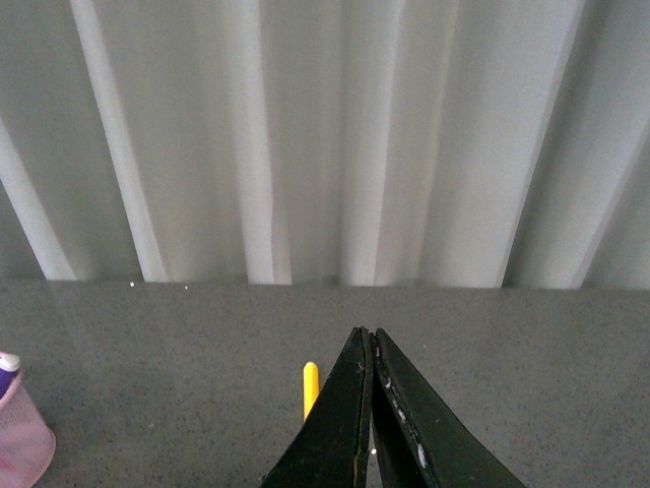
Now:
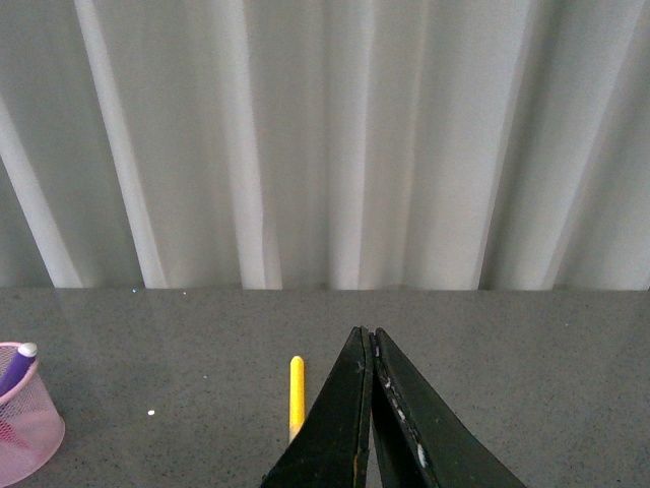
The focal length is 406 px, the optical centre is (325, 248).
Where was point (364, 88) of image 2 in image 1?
[389, 65]
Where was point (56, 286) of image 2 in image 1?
[47, 278]
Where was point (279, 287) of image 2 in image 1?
[289, 282]
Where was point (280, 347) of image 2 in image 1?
[291, 350]
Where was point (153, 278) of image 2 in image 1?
[153, 270]
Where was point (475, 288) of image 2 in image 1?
[499, 285]
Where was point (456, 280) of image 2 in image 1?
[479, 276]
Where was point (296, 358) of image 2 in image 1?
[309, 364]
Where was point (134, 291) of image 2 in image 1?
[132, 285]
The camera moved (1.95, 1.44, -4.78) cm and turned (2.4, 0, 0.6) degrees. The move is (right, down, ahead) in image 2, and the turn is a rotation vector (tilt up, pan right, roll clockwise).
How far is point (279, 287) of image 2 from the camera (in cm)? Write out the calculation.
Match in image 1: (289, 282)
Lens distortion: small
Corrected for the turn = (289, 282) rotated by (-2.4, 0, -0.6) degrees = (289, 300)
Disparity in y = 300 - 287 = 13 px
Pixels from centre = 300 - 248 = 52 px
Depth = (focal length × move down - pixels from centre × move ahead) / disparity = (406 × 1.44 - 52 × (-4.78)) / 13 = (584.64 - (-248.56)) / 13 = 833.2 / 13 = 64.1 cm
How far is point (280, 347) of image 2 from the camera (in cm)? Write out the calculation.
Match in image 1: (291, 350)
Lens distortion: small
Corrected for the turn = (291, 350) rotated by (-2.4, 0, -0.6) degrees = (292, 369)
Disparity in y = 369 - 347 = 22 px
Pixels from centre = 369 - 248 = 121 px
Depth = (focal length × move down - pixels from centre × move ahead) / disparity = (406 × 1.44 - 121 × (-4.78)) / 22 = (584.64 - (-578.38)) / 22 = 1163.02 / 22 = 52.9 cm
